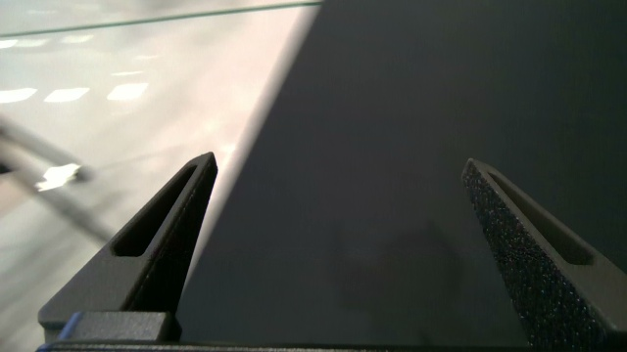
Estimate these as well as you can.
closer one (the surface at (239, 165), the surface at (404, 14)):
surface at (239, 165)
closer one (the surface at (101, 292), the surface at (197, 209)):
surface at (101, 292)
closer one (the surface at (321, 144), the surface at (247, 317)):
surface at (247, 317)
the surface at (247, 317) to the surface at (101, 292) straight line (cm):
28.6
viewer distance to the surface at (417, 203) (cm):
35.7
